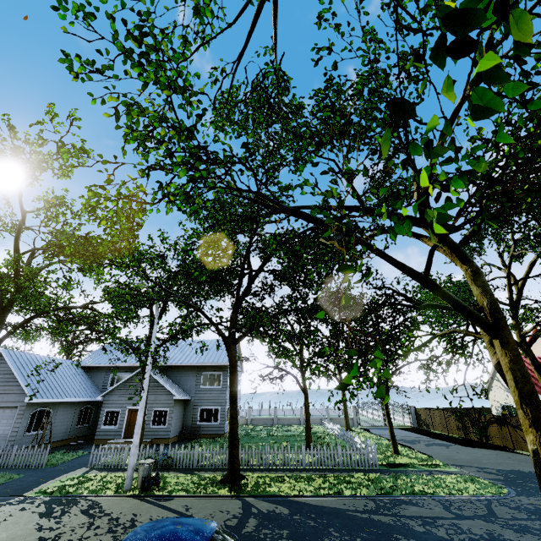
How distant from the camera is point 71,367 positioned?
82.4ft

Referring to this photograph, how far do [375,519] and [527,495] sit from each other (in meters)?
7.12

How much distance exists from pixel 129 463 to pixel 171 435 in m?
11.2

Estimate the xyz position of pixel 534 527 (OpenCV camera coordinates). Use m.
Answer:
(7.99, 7.78, 8.18)

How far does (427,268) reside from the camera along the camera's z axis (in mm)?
5062

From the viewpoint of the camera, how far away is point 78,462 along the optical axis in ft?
52.4

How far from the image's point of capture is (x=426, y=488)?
11.4 metres

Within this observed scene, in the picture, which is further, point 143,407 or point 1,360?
point 1,360

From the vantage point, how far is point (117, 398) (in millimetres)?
22750

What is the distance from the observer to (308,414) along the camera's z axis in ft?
63.9

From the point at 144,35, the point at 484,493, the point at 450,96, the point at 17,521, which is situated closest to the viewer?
the point at 450,96

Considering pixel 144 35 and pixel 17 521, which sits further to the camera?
pixel 17 521

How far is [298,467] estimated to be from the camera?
14766mm

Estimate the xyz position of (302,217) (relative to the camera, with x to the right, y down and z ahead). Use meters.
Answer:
(0.51, -0.85, 4.34)

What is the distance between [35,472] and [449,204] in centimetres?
2150

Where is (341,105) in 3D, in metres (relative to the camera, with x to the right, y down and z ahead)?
(1.45, -3.35, 5.48)

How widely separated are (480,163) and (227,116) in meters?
6.89

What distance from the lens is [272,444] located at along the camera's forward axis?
809 inches

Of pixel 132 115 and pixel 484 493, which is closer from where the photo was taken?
pixel 132 115

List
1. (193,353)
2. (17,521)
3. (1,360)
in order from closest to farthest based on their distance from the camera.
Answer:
(17,521) < (1,360) < (193,353)

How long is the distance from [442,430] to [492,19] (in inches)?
1460

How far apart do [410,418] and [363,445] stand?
21.7 metres

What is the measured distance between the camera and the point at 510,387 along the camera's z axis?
4480 millimetres
